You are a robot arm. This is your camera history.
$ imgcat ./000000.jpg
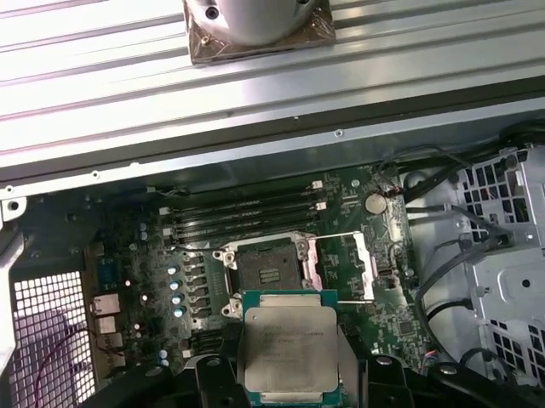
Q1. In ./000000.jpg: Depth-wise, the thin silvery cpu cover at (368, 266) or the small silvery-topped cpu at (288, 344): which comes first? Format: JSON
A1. {"value": "small silvery-topped cpu"}

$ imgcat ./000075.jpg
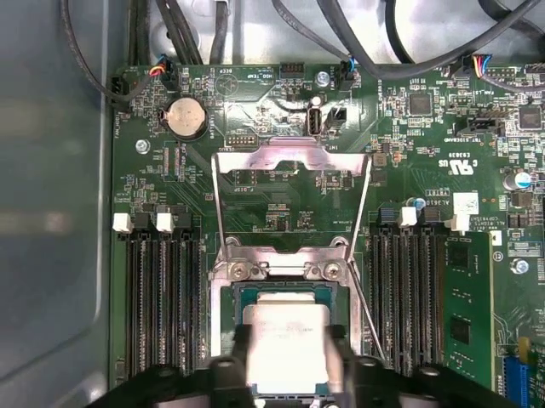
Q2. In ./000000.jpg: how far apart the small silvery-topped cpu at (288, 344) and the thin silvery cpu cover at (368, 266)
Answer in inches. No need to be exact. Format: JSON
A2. {"value_in": 7}

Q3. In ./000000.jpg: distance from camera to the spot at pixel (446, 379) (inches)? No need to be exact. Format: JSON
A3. {"value_in": 4}

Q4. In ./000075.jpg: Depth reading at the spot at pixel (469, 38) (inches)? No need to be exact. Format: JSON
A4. {"value_in": 8}

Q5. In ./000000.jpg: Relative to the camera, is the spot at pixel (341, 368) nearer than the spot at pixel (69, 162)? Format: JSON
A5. {"value": true}

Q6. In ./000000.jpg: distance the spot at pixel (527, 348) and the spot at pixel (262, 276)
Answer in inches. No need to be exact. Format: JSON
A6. {"value_in": 9}

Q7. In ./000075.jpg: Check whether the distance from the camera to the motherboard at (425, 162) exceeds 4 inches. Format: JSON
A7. {"value": true}

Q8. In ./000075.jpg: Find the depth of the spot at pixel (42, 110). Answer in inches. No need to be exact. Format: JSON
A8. {"value_in": 5}

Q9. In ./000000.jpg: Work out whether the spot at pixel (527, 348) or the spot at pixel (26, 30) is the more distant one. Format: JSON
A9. {"value": "spot at pixel (26, 30)"}

